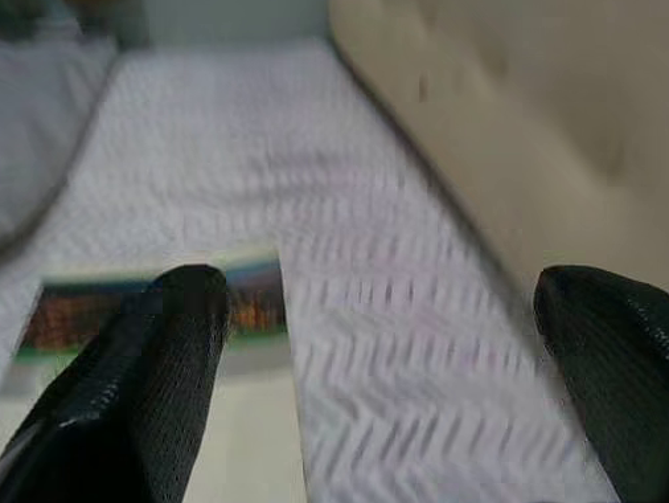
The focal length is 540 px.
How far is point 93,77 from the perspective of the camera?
2.662 ft

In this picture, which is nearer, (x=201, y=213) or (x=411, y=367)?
(x=411, y=367)

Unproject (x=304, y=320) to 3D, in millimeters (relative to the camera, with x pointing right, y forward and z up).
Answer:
(-24, 431, -56)

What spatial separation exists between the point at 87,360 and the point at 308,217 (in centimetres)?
48.4

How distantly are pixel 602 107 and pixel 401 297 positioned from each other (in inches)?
8.51

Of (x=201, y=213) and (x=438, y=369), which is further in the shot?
(x=201, y=213)

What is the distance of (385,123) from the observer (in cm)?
74.1

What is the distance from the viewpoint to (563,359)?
0.094 meters

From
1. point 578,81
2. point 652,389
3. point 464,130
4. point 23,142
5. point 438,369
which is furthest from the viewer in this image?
point 23,142

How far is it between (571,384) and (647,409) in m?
0.023

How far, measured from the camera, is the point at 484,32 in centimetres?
44.7

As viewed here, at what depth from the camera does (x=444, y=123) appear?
534mm

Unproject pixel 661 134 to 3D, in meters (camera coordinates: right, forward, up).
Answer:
(0.170, 0.271, 0.061)

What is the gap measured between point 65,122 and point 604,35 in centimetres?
62.7

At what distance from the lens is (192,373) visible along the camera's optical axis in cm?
8.2

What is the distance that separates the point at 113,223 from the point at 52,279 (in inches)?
3.64

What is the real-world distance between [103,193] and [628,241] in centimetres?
50.5

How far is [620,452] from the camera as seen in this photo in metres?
0.075

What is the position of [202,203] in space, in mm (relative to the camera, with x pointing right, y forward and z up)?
(-139, 570, 51)

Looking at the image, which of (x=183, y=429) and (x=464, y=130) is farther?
(x=464, y=130)

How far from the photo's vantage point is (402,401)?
1.226 feet

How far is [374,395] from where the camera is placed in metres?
0.378

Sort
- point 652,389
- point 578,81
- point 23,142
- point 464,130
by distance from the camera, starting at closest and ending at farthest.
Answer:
point 652,389
point 578,81
point 464,130
point 23,142
